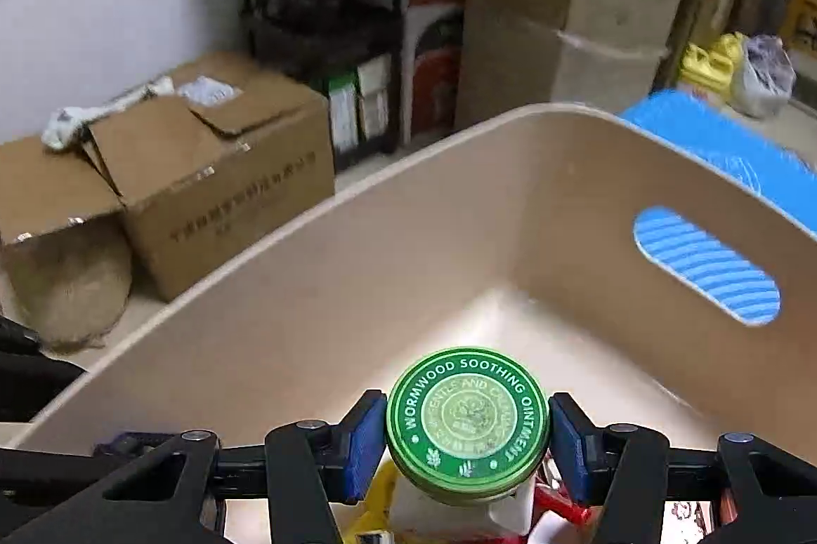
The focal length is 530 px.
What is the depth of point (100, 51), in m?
0.757
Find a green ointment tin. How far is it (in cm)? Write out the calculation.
Location: (466, 411)
Opposite edges: (386, 425), (548, 425)
Apparent size = 548 − 386 = 162 px
Real size ≈ 3.9 cm
Distance = focal length × real size / apparent size = 530 × 3.9 / 162 = 12.8 cm
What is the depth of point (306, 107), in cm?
80.5
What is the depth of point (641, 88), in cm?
106.9
